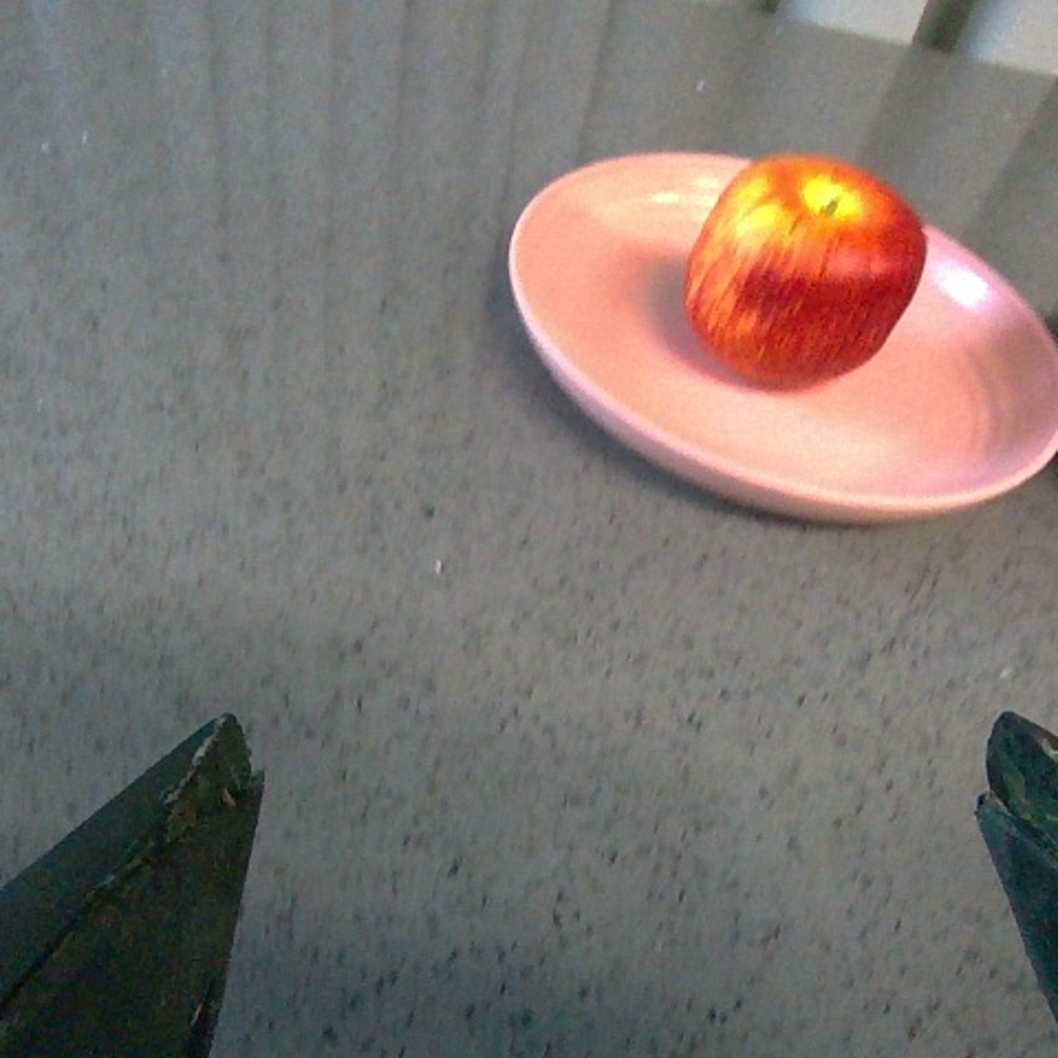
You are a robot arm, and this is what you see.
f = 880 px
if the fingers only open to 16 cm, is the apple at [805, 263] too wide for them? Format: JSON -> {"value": false}
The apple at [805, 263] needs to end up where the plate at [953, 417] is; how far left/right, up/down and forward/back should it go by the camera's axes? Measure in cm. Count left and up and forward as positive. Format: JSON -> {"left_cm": -6.8, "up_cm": -3.8, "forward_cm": 5.1}
